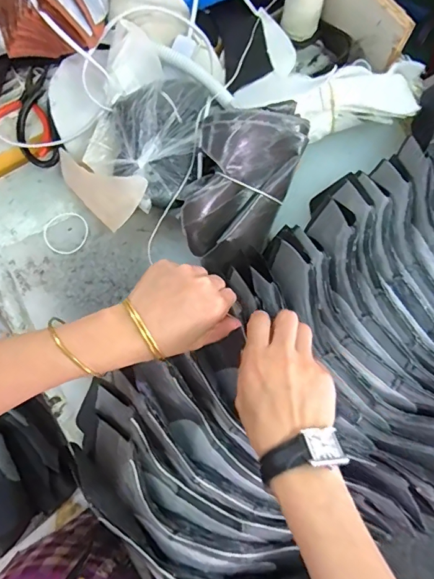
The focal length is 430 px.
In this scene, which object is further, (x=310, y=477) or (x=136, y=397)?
(x=136, y=397)

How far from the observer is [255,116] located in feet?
1.409

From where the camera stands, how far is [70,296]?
47.3cm

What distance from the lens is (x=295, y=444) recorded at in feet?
0.994

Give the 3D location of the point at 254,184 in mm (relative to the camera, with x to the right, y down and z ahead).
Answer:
(39, -110, 451)

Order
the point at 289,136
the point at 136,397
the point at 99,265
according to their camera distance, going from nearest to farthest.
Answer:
1. the point at 136,397
2. the point at 289,136
3. the point at 99,265

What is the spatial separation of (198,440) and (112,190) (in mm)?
270

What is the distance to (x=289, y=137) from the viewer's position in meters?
0.435

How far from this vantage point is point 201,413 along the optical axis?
1.307 feet

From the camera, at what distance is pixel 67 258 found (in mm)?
480

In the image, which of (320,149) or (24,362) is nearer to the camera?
(24,362)

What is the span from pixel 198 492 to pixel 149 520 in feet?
0.156

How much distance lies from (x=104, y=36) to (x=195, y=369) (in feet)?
1.214

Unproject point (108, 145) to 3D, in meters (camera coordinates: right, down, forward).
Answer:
(-0.122, -0.162, 0.489)

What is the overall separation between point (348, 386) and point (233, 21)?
463 millimetres

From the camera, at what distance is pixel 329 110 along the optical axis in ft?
1.576

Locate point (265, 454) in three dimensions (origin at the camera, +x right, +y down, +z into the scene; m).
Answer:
(0.035, 0.120, 0.313)

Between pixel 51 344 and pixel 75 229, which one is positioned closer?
pixel 51 344

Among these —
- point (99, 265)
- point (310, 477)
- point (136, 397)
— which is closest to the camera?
point (310, 477)

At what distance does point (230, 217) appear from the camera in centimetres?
45.8

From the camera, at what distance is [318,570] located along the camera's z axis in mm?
270

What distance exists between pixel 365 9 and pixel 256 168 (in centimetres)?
24.2

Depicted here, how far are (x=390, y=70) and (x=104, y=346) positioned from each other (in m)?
0.425
